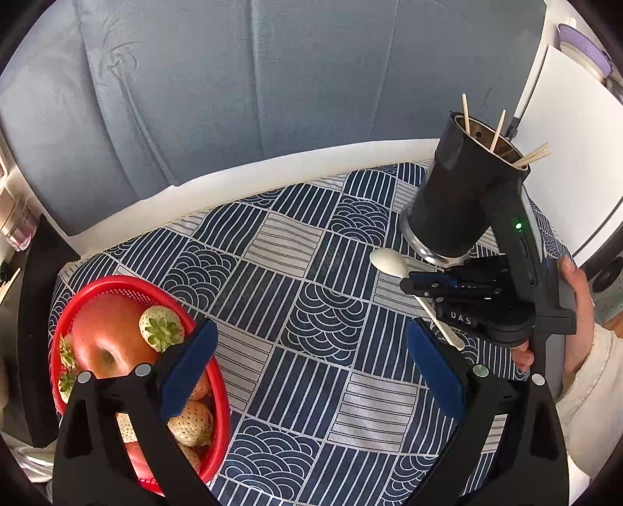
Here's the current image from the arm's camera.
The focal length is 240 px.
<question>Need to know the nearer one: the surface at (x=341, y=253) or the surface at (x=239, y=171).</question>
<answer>the surface at (x=341, y=253)</answer>
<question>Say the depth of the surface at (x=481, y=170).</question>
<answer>roughly 174 mm</answer>
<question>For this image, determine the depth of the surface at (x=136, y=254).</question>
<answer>roughly 243 mm</answer>
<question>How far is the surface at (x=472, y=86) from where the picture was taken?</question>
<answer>roughly 351 mm</answer>
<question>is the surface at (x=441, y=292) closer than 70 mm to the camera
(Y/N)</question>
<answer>N</answer>
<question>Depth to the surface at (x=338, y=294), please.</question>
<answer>roughly 238 mm</answer>
